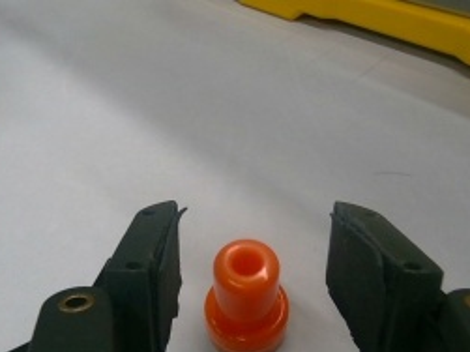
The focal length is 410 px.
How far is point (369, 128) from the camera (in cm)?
19.9
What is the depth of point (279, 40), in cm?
26.2
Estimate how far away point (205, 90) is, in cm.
23.0
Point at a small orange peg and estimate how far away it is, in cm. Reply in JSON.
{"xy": [246, 308], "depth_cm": 10.2}
